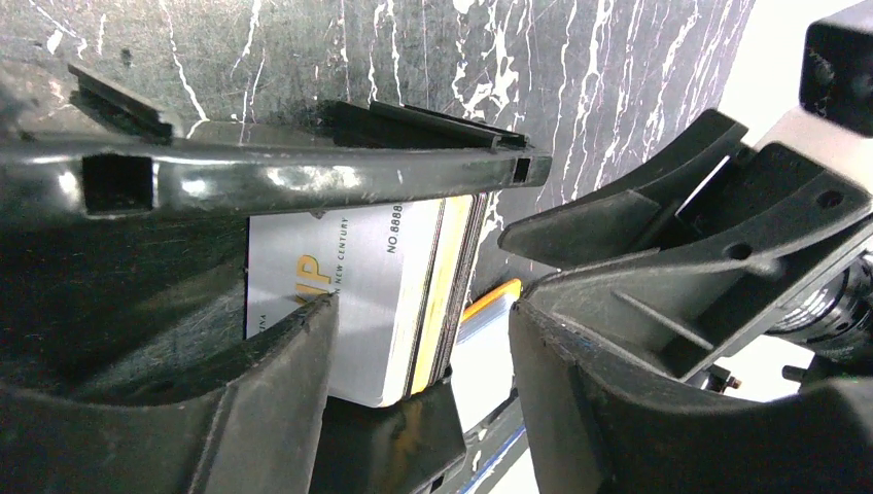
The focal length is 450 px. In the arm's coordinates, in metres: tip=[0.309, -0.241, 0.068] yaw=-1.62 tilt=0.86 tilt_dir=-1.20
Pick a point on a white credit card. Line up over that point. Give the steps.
White credit card: pixel (353, 252)
Spot straight below the gripper: (421, 304)
Error right in the image ~ -0.014 m
Error up in the image ~ 0.020 m
Image right, in the arm's axes = (cos(yaw), sin(yaw)) = (cos(-1.62), sin(-1.62)) = (-0.049, -0.999)
Image up, in the arm's axes = (-sin(yaw), cos(yaw)) = (0.999, -0.049)
Move = error right * image right + error up * image up = -0.014 * (-0.049, -0.999) + 0.020 * (0.999, -0.049) = (0.021, 0.013) m
Goal = tip + move = (0.309, -0.241) + (0.021, 0.013) = (0.330, -0.228) m
Distance to move = sqrt(0.021**2 + 0.013**2) = 0.025 m
Already lined up (within 0.02 m)? 0.025 >= 0.02, so no
